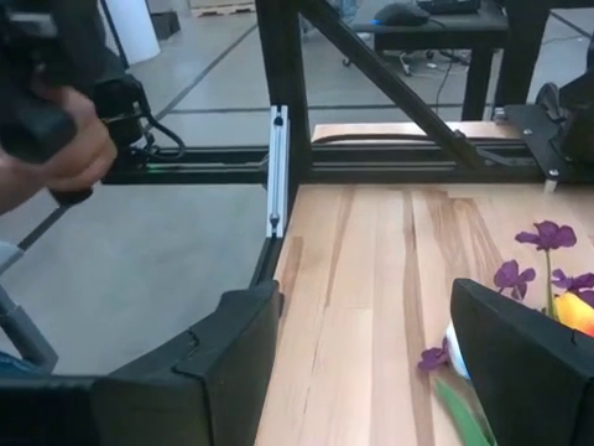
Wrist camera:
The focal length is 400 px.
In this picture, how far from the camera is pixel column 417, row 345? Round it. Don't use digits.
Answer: thirteen inches
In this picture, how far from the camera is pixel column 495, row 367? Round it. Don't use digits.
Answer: three inches
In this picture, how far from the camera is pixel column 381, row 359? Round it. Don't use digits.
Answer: twelve inches
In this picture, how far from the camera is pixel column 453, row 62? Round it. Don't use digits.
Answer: one hundred twenty-seven inches
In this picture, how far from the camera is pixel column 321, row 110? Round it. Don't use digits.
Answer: one hundred nine inches
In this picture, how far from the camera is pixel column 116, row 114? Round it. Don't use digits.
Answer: twenty-one inches
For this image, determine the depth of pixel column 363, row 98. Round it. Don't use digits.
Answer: one hundred thirteen inches
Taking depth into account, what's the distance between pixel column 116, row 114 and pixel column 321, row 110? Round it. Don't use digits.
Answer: ninety-three inches
